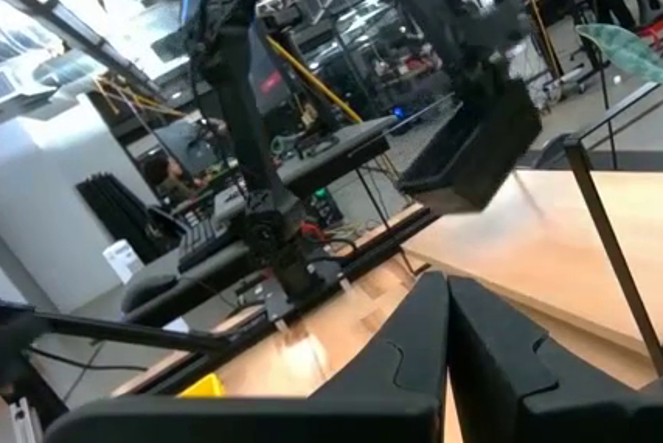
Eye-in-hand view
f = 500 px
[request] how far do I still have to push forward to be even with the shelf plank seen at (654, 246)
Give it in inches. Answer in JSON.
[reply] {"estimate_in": 10.3}
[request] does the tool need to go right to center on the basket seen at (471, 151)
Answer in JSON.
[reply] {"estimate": true}
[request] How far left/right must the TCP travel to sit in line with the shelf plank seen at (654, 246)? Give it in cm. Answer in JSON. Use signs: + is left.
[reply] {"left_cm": -18.8}
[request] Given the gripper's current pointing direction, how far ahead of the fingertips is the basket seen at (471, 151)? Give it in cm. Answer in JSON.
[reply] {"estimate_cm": 43.7}
